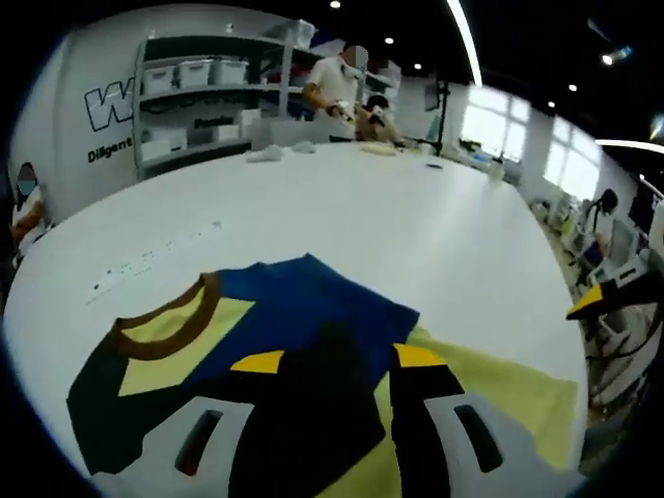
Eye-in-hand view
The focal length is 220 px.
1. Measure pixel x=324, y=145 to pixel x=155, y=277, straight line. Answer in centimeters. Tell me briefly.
Around 115.8 cm, point to point.
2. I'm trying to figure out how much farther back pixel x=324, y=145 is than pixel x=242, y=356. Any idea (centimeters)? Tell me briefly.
Looks like 102.1 cm.
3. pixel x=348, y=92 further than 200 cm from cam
No.
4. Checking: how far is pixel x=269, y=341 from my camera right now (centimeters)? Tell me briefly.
15.8 cm from the camera.
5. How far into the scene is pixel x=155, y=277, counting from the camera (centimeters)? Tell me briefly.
Close to 19.9 cm.
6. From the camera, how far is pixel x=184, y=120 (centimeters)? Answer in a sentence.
Its depth is about 165.1 cm.
